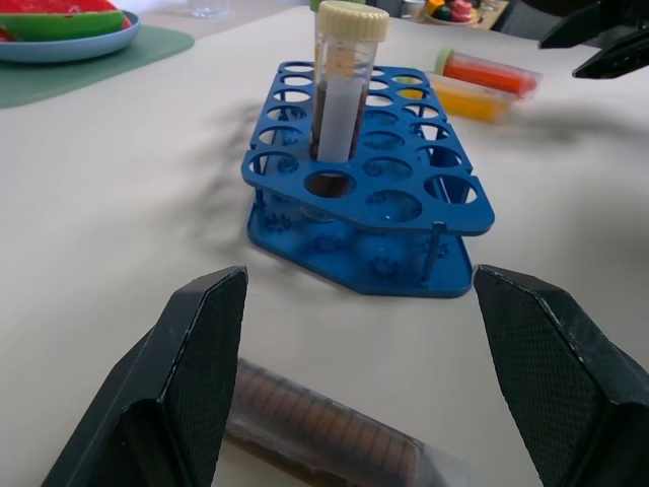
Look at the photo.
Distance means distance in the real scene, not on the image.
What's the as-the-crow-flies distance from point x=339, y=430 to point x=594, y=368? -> My estimate is 9.4 cm.
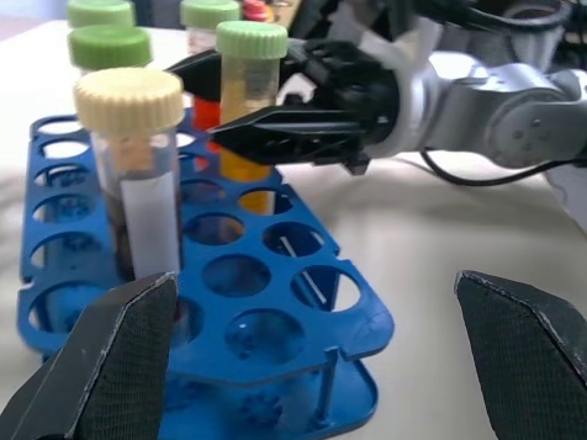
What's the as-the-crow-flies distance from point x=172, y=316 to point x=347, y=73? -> My estimate is 20.0 cm.
